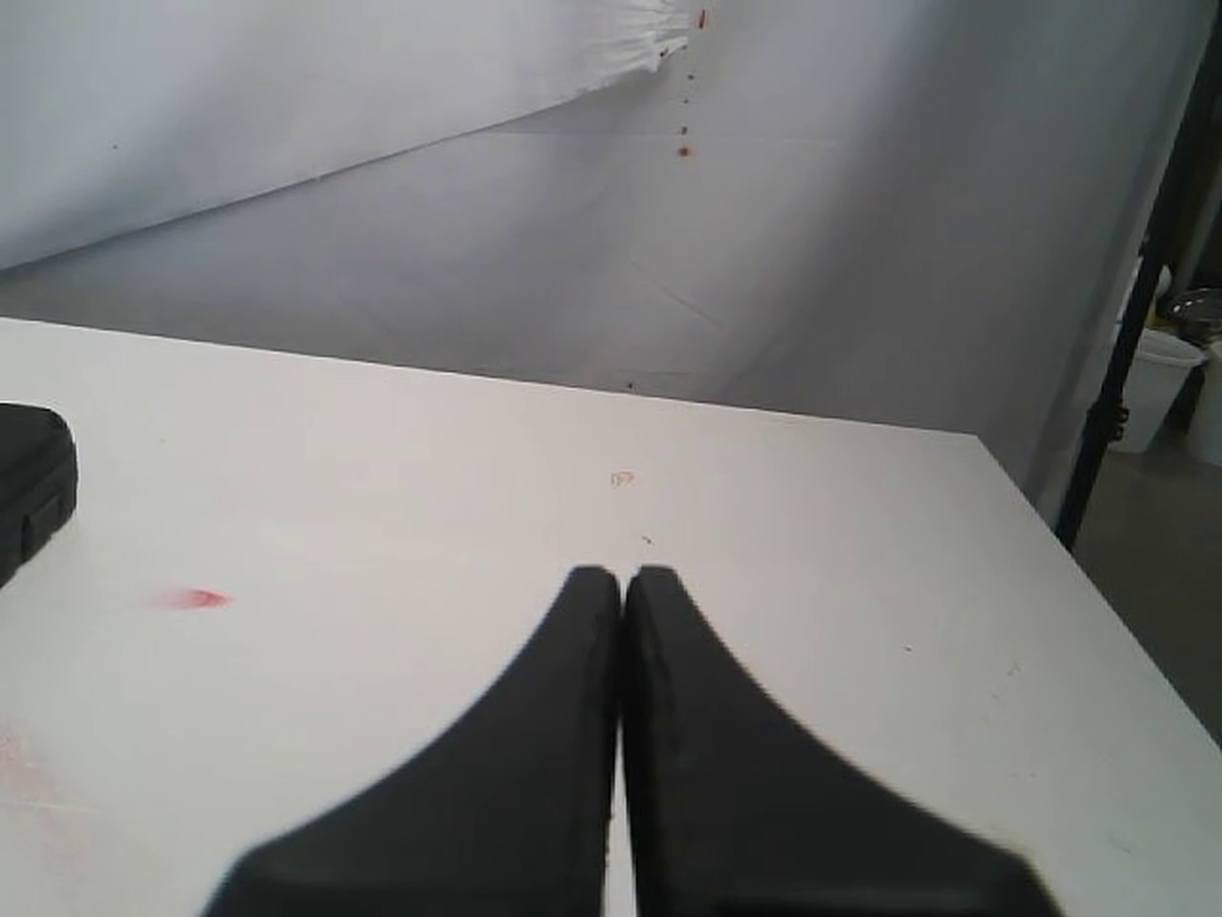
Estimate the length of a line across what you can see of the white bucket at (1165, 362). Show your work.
Real span ≈ 32.6 cm
Opposite edges: (1139, 451), (1176, 336)
Span in the image = sqrt((1176 - 1139)^2 + (451 - 336)^2) = 121 px
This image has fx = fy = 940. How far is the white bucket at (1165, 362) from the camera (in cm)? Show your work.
Distance from the camera = focal length * real span / span in the image = 940 * 32.6 / 121 = 253.3 cm
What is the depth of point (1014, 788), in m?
0.41
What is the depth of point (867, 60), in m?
0.89
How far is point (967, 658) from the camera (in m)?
0.49
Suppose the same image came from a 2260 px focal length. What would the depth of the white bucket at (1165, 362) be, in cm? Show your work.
Distance from the camera = focal length * real span / span in the image = 2260 * 32.6 / 121 = 608.9 cm
